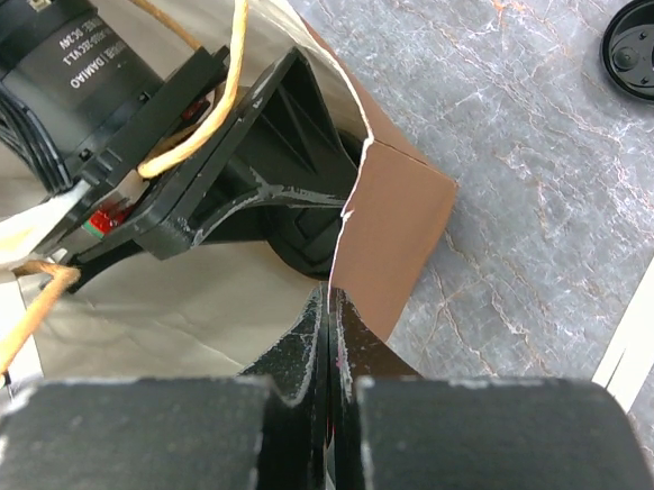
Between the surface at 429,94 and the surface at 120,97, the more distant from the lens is the surface at 429,94.
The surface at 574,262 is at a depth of 36.1 centimeters.
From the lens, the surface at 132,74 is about 15.4 centimeters away.
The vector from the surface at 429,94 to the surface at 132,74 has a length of 29.3 centimeters.
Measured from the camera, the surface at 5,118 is 14.0 centimeters away.
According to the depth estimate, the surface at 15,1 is 13.3 centimeters from the camera.
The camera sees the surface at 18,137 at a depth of 14.2 centimeters.
